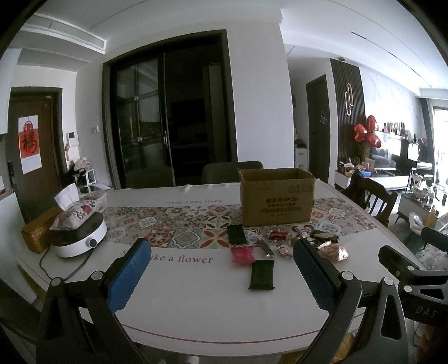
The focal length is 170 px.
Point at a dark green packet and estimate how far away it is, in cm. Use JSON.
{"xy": [262, 278], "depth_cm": 31.6}
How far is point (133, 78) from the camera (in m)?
1.52
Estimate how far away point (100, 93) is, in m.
1.47
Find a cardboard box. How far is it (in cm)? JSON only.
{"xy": [274, 196], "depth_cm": 48.8}
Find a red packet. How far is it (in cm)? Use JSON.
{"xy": [243, 256], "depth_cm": 37.6}
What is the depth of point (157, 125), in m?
1.72
